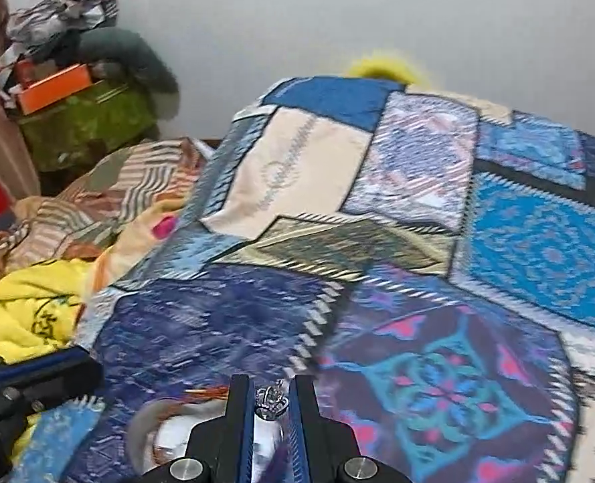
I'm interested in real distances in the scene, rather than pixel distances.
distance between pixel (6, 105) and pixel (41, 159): 30 centimetres
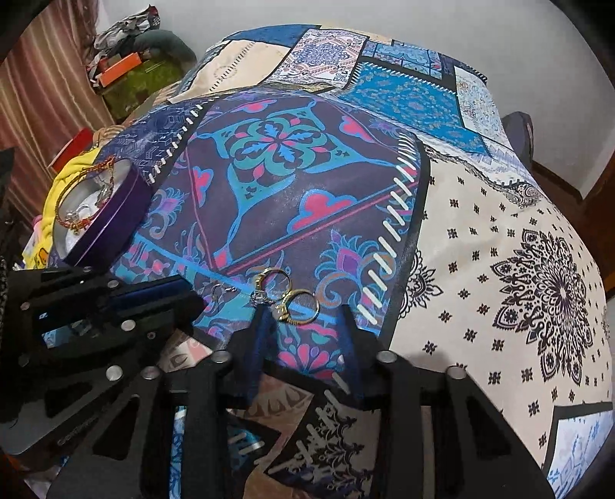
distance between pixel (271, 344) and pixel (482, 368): 11 centimetres
